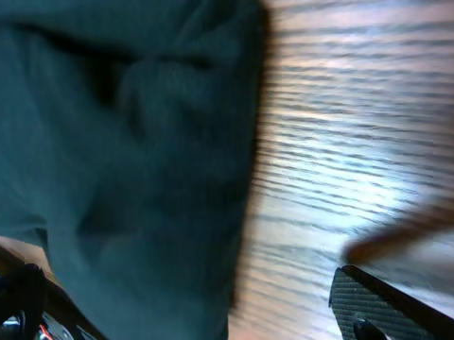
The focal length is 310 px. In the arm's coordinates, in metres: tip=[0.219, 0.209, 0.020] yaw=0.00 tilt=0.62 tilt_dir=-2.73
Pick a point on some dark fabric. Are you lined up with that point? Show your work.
Dark fabric: at (78, 99)
Spot straight below the gripper: (227, 227)
Gap right in the image ≈ -0.059 m
Gap up in the image ≈ 0.038 m
Image right, in the arm's axes = (cos(yaw), sin(yaw)) = (cos(0.00), sin(0.00)) = (1.000, 0.000)
Image up, in the arm's axes = (-sin(yaw), cos(yaw)) = (0.000, 1.000)
Move = gap right * image right + gap up * image up = -0.059 * (1.000, 0.000) + 0.038 * (0.000, 1.000) = (-0.059, 0.038) m
Goal = tip + move = (0.219, 0.209) + (-0.059, 0.038) = (0.160, 0.247) m
Distance to move = sqrt((-0.059)^2 + 0.038^2) = 0.070 m
Lined up (within 0.02 m)? 0.070 >= 0.02, so no
